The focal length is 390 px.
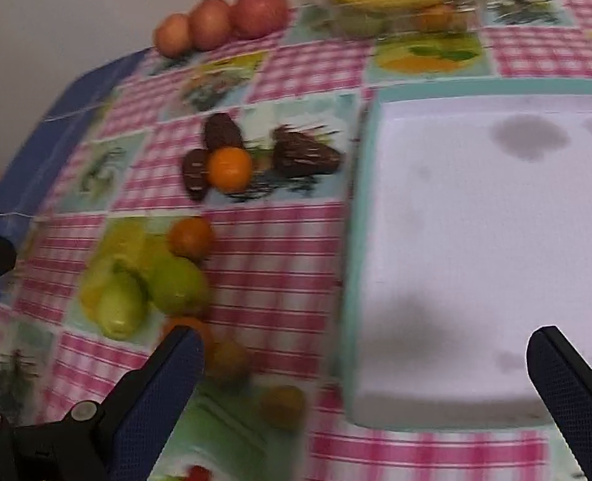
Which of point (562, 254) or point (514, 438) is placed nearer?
point (514, 438)

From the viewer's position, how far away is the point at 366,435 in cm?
17.8

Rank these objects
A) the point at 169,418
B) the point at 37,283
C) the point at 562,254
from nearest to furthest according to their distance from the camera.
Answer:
the point at 169,418 < the point at 562,254 < the point at 37,283

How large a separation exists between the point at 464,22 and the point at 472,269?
28.1 centimetres

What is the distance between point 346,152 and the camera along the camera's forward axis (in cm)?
29.2

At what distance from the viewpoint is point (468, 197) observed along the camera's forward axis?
22.6 cm

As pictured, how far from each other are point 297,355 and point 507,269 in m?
0.131

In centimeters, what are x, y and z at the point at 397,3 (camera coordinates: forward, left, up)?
(31.5, -9.2, 23.3)

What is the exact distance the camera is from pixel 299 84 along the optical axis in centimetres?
35.6

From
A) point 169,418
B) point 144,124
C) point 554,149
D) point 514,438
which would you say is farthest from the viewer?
point 144,124

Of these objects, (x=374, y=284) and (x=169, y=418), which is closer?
(x=169, y=418)

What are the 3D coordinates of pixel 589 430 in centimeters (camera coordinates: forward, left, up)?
(5.7, -6.0, -4.3)

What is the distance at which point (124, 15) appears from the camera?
57.6cm

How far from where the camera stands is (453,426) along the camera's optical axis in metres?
0.160

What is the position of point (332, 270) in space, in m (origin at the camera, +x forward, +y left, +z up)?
(0.239, -0.023, -0.019)

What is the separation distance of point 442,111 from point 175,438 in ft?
0.971

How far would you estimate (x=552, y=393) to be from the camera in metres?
0.076

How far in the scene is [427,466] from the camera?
15.7 centimetres

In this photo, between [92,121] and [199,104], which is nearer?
[199,104]

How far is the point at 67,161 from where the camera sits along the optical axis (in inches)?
18.68

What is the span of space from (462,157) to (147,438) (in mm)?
247

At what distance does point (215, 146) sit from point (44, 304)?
0.237 m
